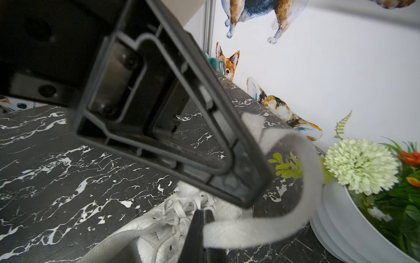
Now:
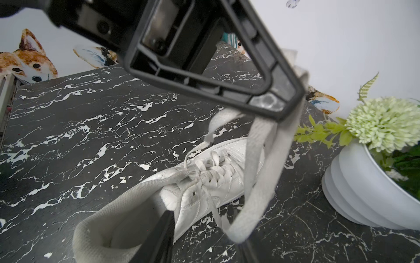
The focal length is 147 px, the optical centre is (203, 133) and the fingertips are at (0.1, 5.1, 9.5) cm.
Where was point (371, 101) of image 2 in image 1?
[346, 142]
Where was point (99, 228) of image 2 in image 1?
out of view
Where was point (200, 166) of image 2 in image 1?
[179, 212]
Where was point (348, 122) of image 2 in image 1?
[327, 162]
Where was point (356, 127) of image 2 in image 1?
[334, 168]
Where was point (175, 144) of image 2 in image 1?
[160, 177]
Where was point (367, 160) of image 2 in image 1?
[347, 200]
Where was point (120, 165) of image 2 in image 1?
[100, 202]
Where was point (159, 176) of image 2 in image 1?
[134, 227]
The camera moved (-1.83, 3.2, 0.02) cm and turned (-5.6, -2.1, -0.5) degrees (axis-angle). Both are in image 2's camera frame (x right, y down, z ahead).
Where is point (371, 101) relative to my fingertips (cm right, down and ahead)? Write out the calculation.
In image 1: (346, 142)
Lens distortion: small, but non-square pixels can throw off triangulation
Estimated depth ≈ 18.2 cm
Right of the camera ≈ 20.9 cm
Down from the camera ≈ -3.7 cm
From the fingertips = (right, down, depth) - fingertips = (20.9, -3.7, 18.2) - (0.1, 5.1, 9.5) = (20.8, -8.8, 8.7) cm
Between the fingers? no
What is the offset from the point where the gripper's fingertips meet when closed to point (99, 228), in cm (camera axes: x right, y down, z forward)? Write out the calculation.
In image 1: out of view, so can't triangulate
Estimated depth ≈ 14.7 cm
Right of the camera ≈ -10.4 cm
Down from the camera ≈ 8.9 cm
From the fingertips = (right, down, depth) - fingertips = (-10.4, 8.9, 14.7) - (0.1, 5.1, 9.5) = (-10.5, 3.8, 5.2) cm
Between the fingers? no
